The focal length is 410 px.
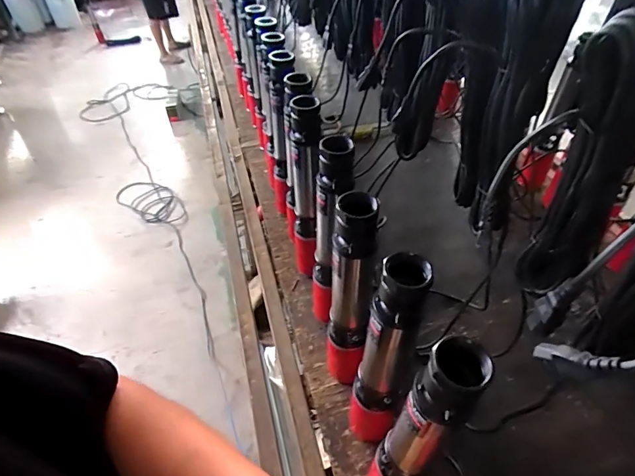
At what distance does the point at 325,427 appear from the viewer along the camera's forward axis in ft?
2.463

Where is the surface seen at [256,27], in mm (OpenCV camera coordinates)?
(-156, -543, 1050)

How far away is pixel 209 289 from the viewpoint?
6.574 feet

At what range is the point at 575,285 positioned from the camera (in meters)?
0.324

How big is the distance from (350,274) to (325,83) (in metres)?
1.408

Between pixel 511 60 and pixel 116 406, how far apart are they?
1.784 feet

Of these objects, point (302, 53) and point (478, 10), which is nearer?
point (478, 10)

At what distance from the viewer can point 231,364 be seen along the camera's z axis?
5.656 ft

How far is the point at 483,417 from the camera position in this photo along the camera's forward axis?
2.654 feet

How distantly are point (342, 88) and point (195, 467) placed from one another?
4.168ft

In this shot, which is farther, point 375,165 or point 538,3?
point 375,165

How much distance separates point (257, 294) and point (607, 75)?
4.967 ft

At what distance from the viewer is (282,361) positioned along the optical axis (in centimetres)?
85.8

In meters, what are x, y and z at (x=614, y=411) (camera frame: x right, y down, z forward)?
(0.550, 0.321, 0.748)

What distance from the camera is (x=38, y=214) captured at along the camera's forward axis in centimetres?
230.0

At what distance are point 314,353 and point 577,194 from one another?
595mm

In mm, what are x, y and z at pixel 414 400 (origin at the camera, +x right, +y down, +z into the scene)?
(101, 169, 426)

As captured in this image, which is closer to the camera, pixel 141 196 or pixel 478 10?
pixel 478 10

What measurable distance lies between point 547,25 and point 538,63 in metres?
0.039

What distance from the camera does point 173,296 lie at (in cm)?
192.4

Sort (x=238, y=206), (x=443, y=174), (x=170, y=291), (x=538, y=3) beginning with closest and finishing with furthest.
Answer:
(x=538, y=3) < (x=443, y=174) < (x=238, y=206) < (x=170, y=291)

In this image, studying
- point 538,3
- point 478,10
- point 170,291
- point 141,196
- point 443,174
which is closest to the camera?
point 538,3

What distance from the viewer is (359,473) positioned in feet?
2.315
